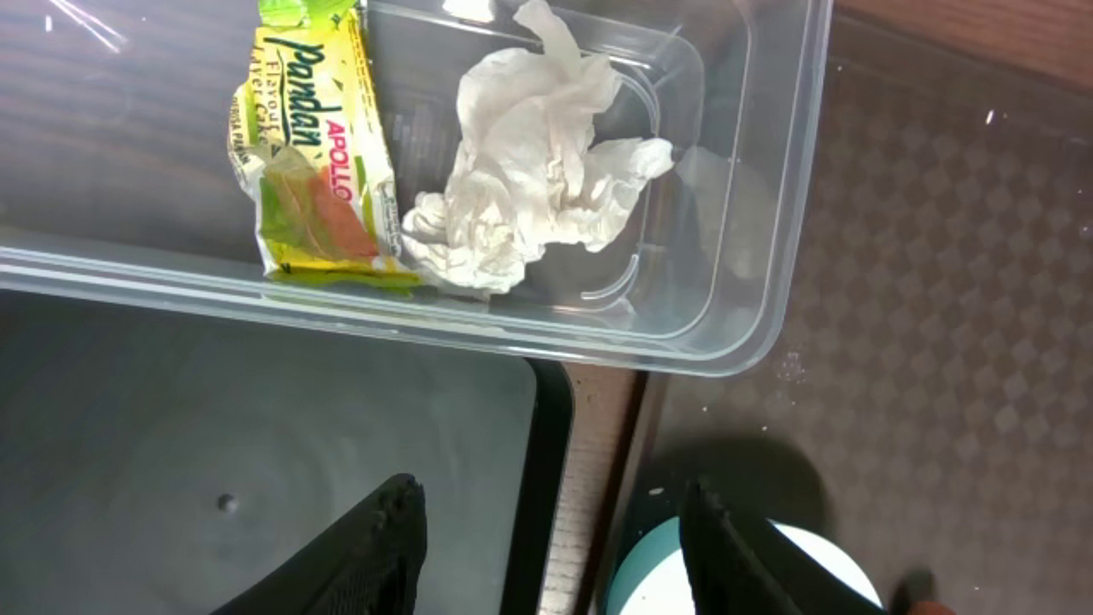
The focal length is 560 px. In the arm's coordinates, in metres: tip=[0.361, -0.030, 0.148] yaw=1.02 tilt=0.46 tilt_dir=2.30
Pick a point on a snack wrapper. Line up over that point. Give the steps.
Snack wrapper: at (309, 156)
Where the gripper would land: (499, 377)
Error right in the picture ≈ -0.077 m
Error up in the picture ≈ 0.090 m
Picture right, in the arm's axes = (cos(yaw), sin(yaw)) = (cos(1.02), sin(1.02)) = (0.523, 0.852)
Picture up, in the arm's axes = (-sin(yaw), cos(yaw)) = (-0.852, 0.523)
Move = error right · picture right + error up · picture up = -0.077 · (0.523, 0.852) + 0.090 · (-0.852, 0.523) = (-0.117, -0.019) m
New position = tip + move = (0.361, -0.030) + (-0.117, -0.019) = (0.244, -0.049) m
Length of the move = √((-0.117)² + (-0.019)²) = 0.119 m
Lined up before moving (within 0.02 m)? 0.119 ≥ 0.02, so no
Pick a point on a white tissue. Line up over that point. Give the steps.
White tissue: at (540, 190)
Where the gripper would land: (499, 377)
Error right in the picture ≈ 0.013 m
Error up in the picture ≈ 0.076 m
Picture right, in the arm's axes = (cos(yaw), sin(yaw)) = (cos(1.02), sin(1.02)) = (0.523, 0.852)
Picture up, in the arm's axes = (-sin(yaw), cos(yaw)) = (-0.852, 0.523)
Move = error right · picture right + error up · picture up = 0.013 · (0.523, 0.852) + 0.076 · (-0.852, 0.523) = (-0.058, 0.051) m
New position = tip + move = (0.361, -0.030) + (-0.058, 0.051) = (0.303, 0.021) m
Length of the move = √((-0.058)² + 0.051²) = 0.077 m
Lined up before moving (within 0.02 m)? 0.077 ≥ 0.02, so no
